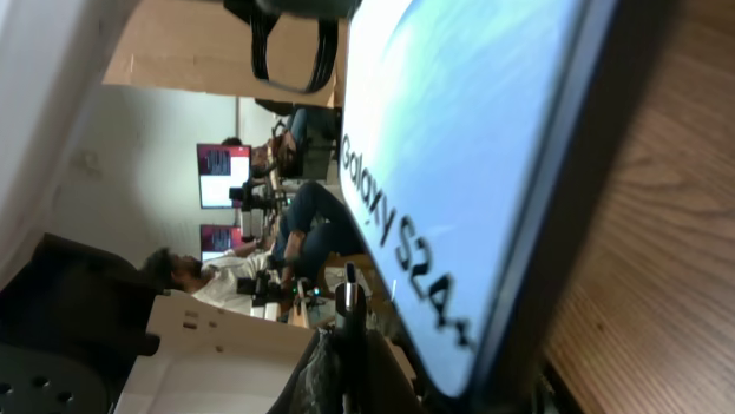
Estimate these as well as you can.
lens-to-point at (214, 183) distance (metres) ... 3.33
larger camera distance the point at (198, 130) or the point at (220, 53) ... point at (198, 130)
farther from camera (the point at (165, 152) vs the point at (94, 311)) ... point at (165, 152)
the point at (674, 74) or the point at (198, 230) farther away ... point at (198, 230)
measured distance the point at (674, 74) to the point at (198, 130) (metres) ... 3.84
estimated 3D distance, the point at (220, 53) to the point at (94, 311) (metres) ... 0.58
